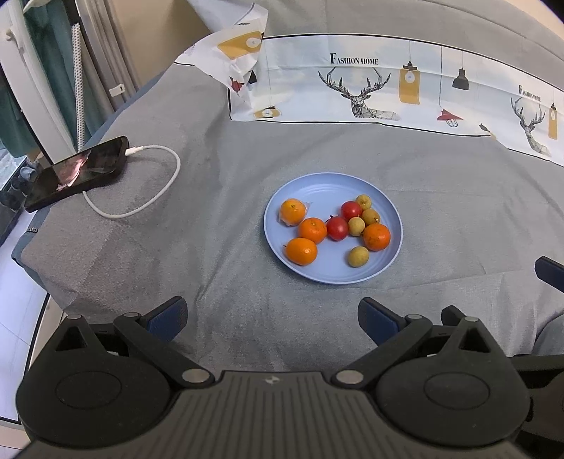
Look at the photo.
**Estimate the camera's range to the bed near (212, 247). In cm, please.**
About 36.8 centimeters from the camera.

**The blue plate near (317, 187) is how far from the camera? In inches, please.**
About 16.3 inches from the camera.

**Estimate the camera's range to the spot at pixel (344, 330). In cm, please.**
Depth: 28.7 centimeters.

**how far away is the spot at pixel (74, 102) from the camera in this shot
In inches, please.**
The camera is 22.5 inches from the spot at pixel (74, 102).

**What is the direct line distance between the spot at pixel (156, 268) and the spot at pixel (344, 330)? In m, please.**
Straight line: 0.228 meters.

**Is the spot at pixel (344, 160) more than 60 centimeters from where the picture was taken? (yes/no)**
no

